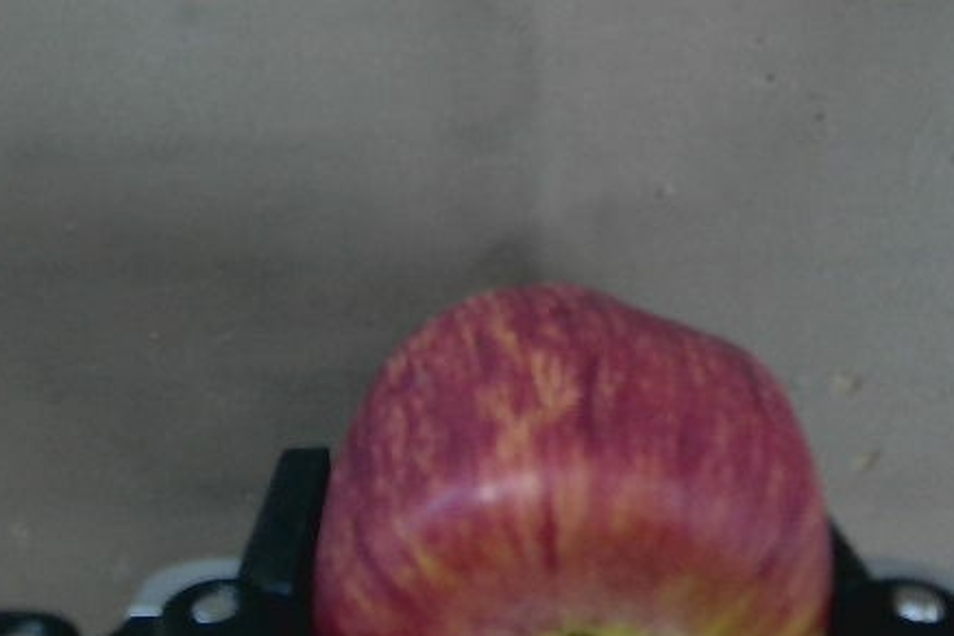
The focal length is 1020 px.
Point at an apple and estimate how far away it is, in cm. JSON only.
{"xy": [573, 502], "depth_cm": 10.0}
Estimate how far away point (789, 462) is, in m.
0.109
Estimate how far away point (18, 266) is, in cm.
15.0
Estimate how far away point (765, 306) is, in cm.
15.0
